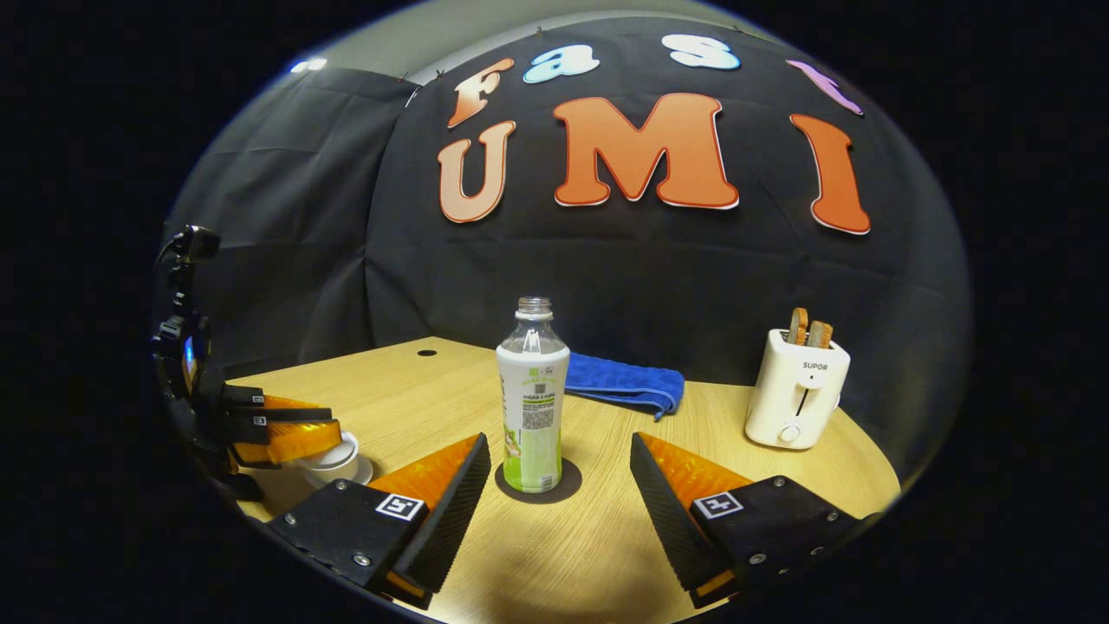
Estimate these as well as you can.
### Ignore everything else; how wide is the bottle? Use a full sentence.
From the image, the width of the bottle is estimated at 0.049m.

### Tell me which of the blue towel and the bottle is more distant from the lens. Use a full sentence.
Of the blue towel and the bottle, the one farther from the camera is the blue towel.

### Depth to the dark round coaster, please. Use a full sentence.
The camera sees the dark round coaster at a depth of 0.244m.

